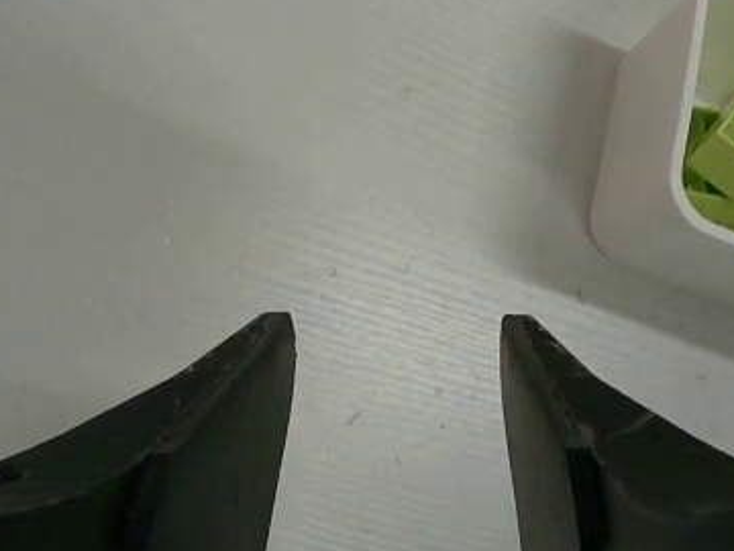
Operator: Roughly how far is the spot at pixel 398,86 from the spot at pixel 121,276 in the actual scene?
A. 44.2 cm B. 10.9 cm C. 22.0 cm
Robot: B
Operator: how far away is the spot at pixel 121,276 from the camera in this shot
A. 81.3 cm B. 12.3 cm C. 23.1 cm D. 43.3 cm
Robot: C
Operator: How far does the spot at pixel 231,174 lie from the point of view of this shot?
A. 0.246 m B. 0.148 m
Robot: A
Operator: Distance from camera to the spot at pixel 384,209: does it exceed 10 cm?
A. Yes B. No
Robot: A
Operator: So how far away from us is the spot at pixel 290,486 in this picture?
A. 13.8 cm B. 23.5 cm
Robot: B
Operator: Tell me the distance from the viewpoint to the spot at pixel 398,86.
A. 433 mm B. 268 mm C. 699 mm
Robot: B
